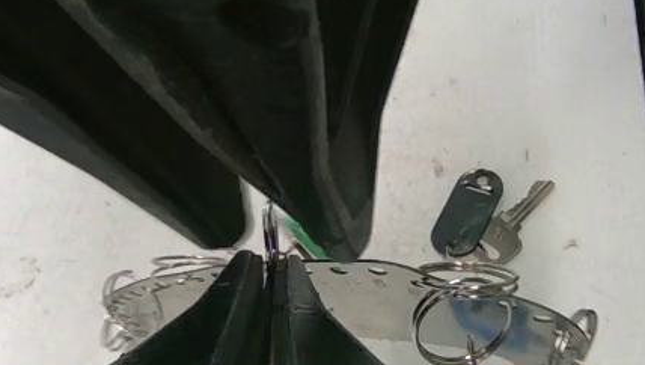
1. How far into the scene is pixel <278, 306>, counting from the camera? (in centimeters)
About 11.2 cm
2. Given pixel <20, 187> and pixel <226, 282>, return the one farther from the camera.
Pixel <20, 187>
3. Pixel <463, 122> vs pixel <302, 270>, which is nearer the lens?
Pixel <302, 270>
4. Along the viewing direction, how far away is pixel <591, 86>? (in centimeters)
About 33.6 cm
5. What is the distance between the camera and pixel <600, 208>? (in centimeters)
About 30.0 cm
